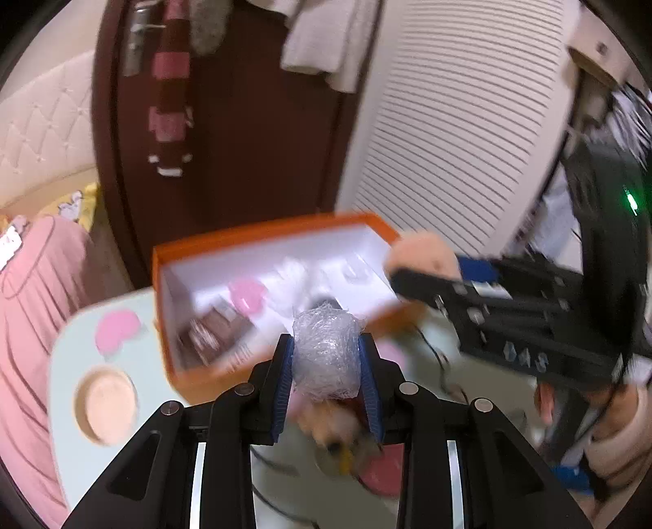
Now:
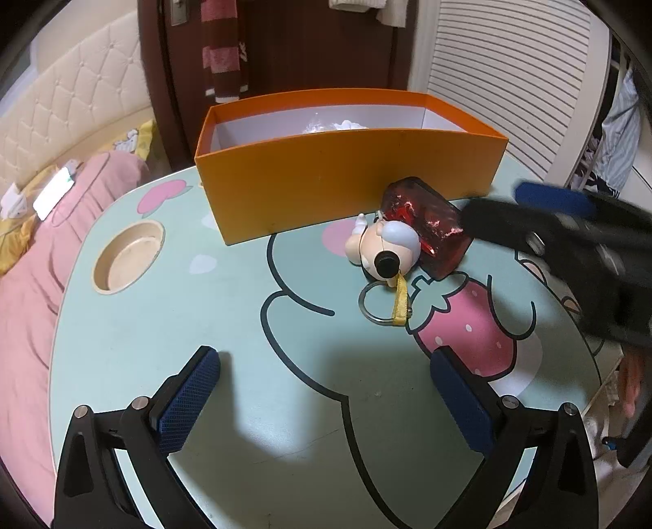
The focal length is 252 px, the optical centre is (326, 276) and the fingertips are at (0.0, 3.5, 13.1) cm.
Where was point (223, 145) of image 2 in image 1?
[174, 294]
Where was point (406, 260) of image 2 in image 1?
[348, 438]
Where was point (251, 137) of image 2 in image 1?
[198, 282]
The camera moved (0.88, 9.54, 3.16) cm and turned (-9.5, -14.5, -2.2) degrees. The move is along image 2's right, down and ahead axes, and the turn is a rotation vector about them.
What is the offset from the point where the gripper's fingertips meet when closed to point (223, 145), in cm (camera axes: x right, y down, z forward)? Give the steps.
Match in image 1: (174, 294)
Lens distortion: too large to triangulate
Depth: about 20.5 cm
Right of the camera: about -9.9 cm
Down from the camera: about -12.7 cm
Offset = (right, down, depth) - fingertips = (-9.9, -12.7, 20.5) - (0.0, 3.5, 13.1) = (-9.9, -16.2, 7.4) cm
Between the fingers? no
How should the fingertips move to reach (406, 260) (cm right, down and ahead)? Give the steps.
Match in image 1: (348, 438)
Lens distortion: too large to triangulate
Depth: about 11.9 cm
Right of the camera = (x - centre x) * depth / focal length = (406 - 326) * 11.9 / 252 = 3.8 cm
Down from the camera = (y - centre y) * depth / focal length = (260 - 276) * 11.9 / 252 = -0.8 cm
Offset = (right, down, depth) - fingertips = (3.8, -0.8, 11.9) - (0.0, 3.5, 13.1) = (3.8, -4.3, -1.2) cm
Between the fingers? no
